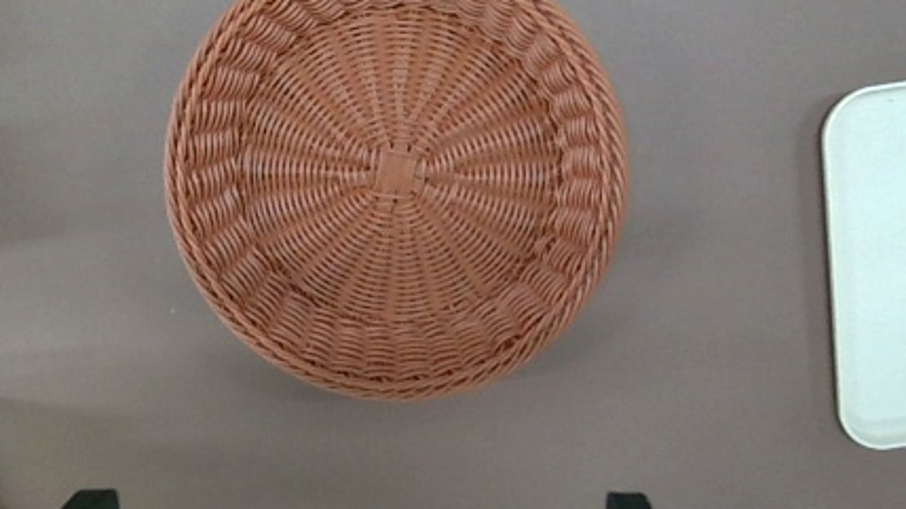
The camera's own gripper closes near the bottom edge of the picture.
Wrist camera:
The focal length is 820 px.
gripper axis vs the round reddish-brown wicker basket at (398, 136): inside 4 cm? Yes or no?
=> no
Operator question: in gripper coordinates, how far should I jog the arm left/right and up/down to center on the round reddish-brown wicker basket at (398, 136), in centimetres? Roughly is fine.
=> 1 cm to the left; 6 cm up
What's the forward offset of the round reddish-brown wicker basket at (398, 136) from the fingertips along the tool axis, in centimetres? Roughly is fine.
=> 41 cm
